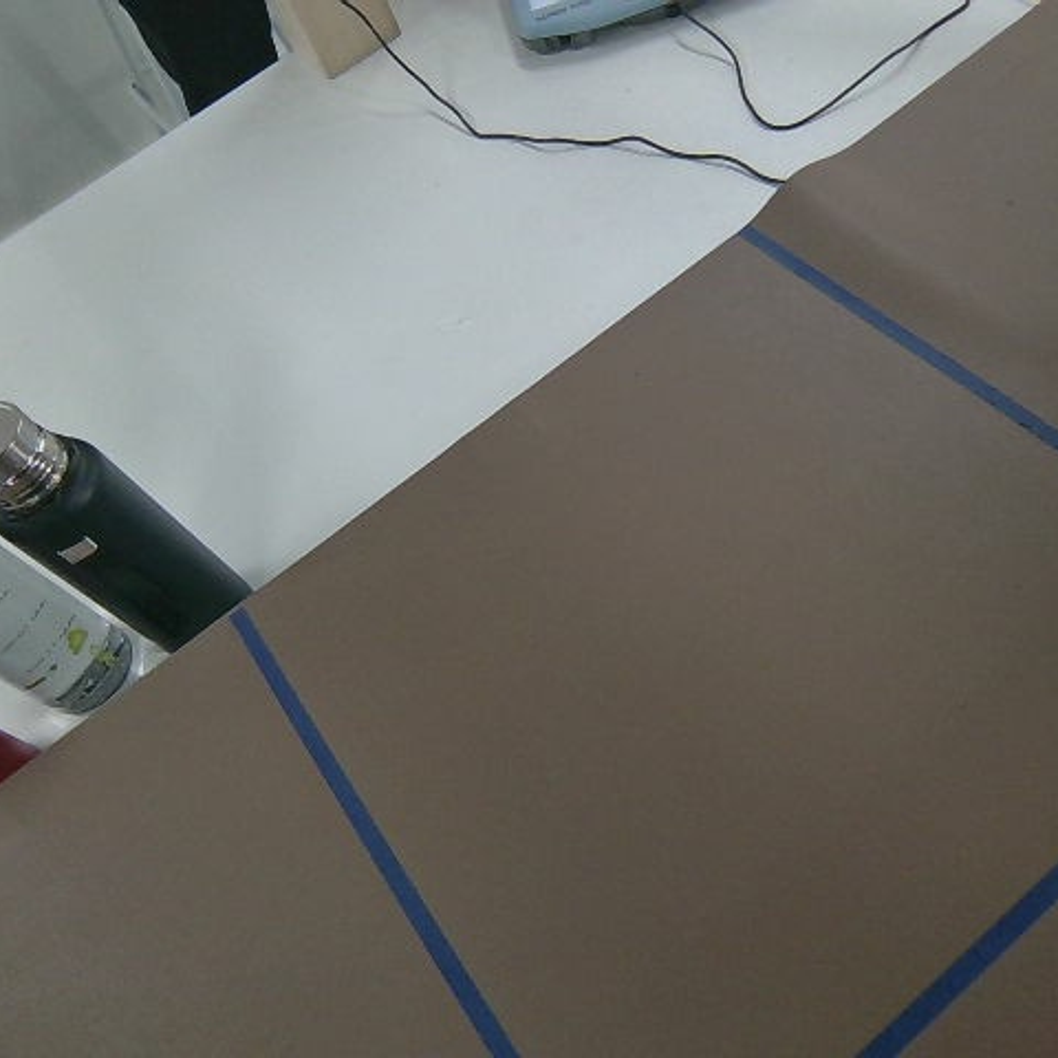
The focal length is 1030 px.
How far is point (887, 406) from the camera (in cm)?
57.6
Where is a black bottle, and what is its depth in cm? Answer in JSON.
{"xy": [56, 497], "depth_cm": 56.0}
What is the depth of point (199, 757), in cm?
55.9
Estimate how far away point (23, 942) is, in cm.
52.5
